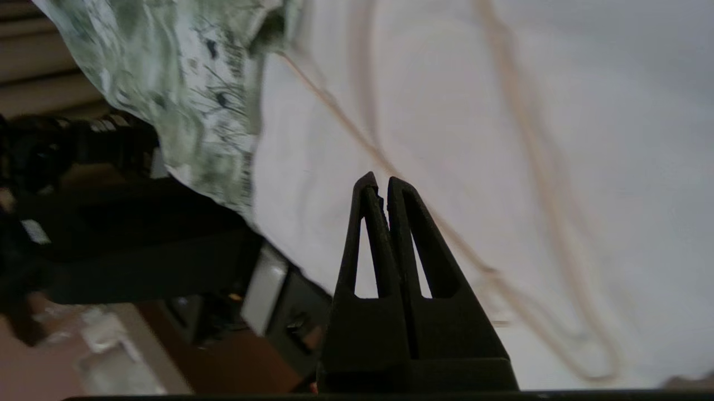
1. Less than 8 centimetres between the lens and pixel (555, 340)? True or false?
False.
2. What's the distance from my viewpoint to pixel (627, 128)? Measure in cm. Tell me briefly.
Somewhere near 12.0 centimetres.
3. Check: pixel (179, 18) nearer than 46 centimetres to camera? True or false?
True.
4. Need the farther of pixel (632, 26) and pixel (333, 182) from the camera. Tell me briefly.
Pixel (333, 182) is deeper.
5. pixel (27, 136) further than 28 centimetres from cam
True or false?
True.
6. If you stretched a string from pixel (652, 159) straight to pixel (632, 26), how long would it be? Measure in cm. Tell me briefly.
Estimated: 4.3 centimetres.
7. Please tell me the depth of pixel (652, 159) as seen from the camera. Measure in cm. Tell me briefly.
It's roughly 11.8 centimetres from the lens.
8. What's the distance between pixel (27, 136) and pixel (179, 18)? Measure in cm. Tell me briefly.
My estimate is 44.5 centimetres.
